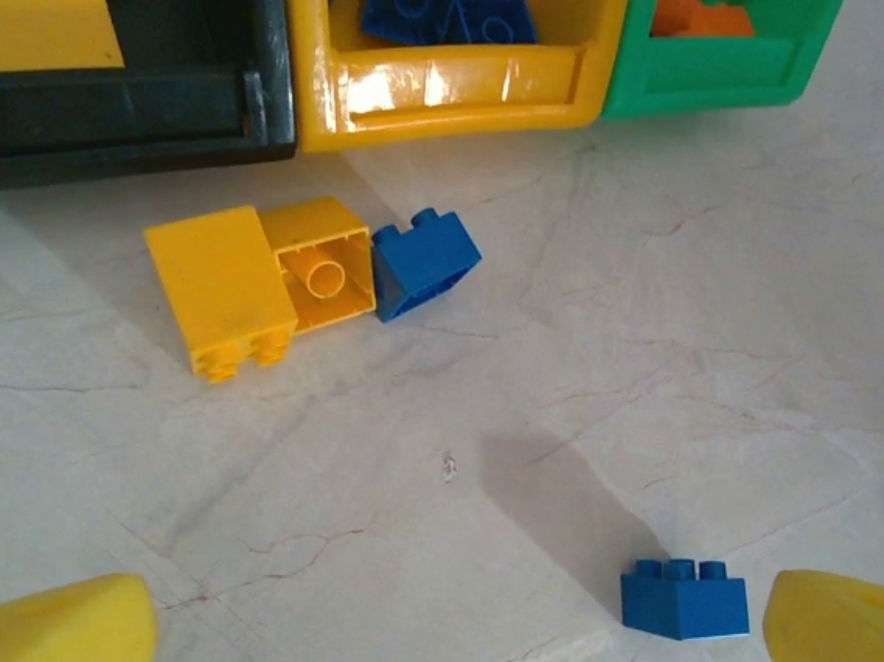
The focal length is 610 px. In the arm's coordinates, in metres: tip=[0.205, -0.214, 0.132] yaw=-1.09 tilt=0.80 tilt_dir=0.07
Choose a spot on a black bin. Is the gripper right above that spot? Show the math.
Black bin: at (121, 125)
Going straight down, the gripper lands at: (320, 573)
Error right in the picture ≈ -0.067 m
Error up in the picture ≈ 0.122 m
Picture right, in the arm's axes = (cos(yaw), sin(yaw)) = (cos(-1.09), sin(-1.09)) = (0.462, -0.887)
Picture up, in the arm's axes = (-sin(yaw), cos(yaw)) = (0.887, 0.462)
Move = error right · picture right + error up · picture up = -0.067 · (0.462, -0.887) + 0.122 · (0.887, 0.462) = (0.077, 0.116) m
Goal = tip + move = (0.205, -0.214) + (0.077, 0.116) = (0.282, -0.098) m
Length of the move = √(0.077² + 0.116²) = 0.139 m
Lined up (within 0.02 m)? 0.139 ≥ 0.02, so no
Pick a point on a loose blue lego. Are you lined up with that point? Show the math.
Loose blue lego: at (684, 599)
Going straight down, the gripper lands at: (320, 573)
Error right in the picture ≈ 0.117 m
Error up in the picture ≈ -0.011 m
Picture right, in the arm's axes = (cos(yaw), sin(yaw)) = (cos(-1.09), sin(-1.09)) = (0.462, -0.887)
Picture up, in the arm's axes = (-sin(yaw), cos(yaw)) = (0.887, 0.462)
Move = error right · picture right + error up · picture up = 0.117 · (0.462, -0.887) + (-0.011) · (0.887, 0.462) = (0.044, -0.109) m
Goal = tip + move = (0.205, -0.214) + (0.044, -0.109) = (0.249, -0.323) m
Length of the move = √(0.044² + (-0.109)²) = 0.118 m
Lined up (within 0.02 m)? 0.118 ≥ 0.02, so no
